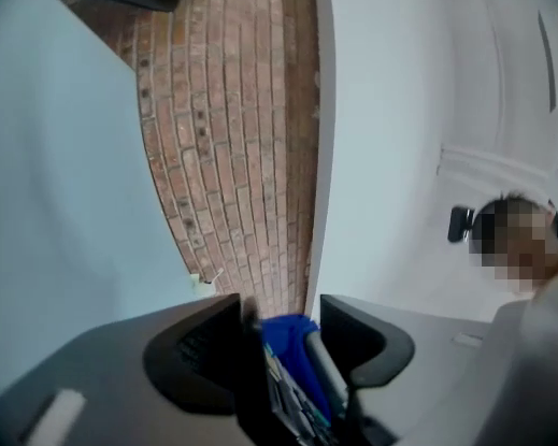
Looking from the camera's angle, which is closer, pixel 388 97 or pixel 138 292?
pixel 138 292

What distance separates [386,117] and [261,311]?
1418 millimetres

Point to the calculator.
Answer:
(296, 406)

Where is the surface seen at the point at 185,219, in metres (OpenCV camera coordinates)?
(-0.383, -0.012, 0.613)

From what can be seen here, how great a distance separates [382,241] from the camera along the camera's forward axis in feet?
3.578

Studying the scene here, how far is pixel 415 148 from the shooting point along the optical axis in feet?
2.638

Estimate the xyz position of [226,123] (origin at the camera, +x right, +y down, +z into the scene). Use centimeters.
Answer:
(-19.0, -36.0, 51.4)

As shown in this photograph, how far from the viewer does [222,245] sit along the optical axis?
73.9cm

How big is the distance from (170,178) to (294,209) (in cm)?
56.5

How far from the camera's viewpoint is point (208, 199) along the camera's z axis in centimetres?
61.7

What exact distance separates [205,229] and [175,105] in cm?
49.2

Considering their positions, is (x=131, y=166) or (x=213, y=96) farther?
(x=213, y=96)

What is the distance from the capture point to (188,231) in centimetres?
64.1

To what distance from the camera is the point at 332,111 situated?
0.522 metres

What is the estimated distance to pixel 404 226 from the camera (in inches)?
46.42

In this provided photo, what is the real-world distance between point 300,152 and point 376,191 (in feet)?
1.575

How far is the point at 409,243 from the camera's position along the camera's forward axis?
139.7 centimetres

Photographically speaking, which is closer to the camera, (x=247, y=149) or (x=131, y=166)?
(x=131, y=166)
